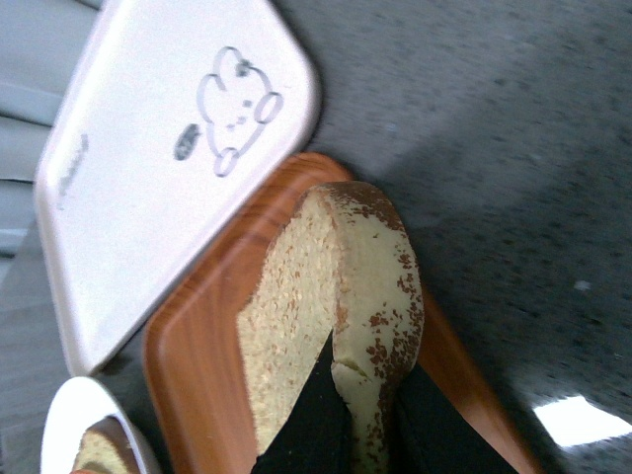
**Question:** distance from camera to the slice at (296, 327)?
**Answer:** The slice at (296, 327) sits about 13.5 cm away.

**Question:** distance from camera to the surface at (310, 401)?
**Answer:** The surface at (310, 401) sits about 6.9 cm away.

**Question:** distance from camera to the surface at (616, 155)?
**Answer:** The surface at (616, 155) sits about 12.3 cm away.

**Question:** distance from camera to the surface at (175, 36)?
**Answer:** The surface at (175, 36) sits about 28.7 cm away.

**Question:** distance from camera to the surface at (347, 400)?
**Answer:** The surface at (347, 400) sits about 6.9 cm away.

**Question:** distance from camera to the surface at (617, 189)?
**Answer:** The surface at (617, 189) sits about 12.3 cm away.

